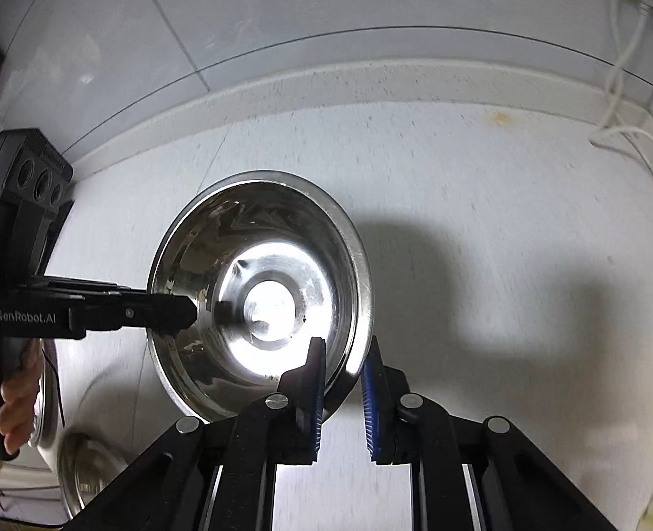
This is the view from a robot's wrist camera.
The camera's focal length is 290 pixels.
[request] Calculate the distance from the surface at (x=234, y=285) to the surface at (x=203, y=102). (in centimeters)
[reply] 28.8cm
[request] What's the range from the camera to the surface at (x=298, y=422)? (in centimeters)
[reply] 7.4cm
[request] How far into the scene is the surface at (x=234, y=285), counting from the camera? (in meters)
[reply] 0.151m
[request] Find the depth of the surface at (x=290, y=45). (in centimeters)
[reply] 23.5cm
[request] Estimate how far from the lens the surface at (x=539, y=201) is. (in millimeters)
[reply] 175mm
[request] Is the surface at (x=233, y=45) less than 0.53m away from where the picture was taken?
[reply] yes
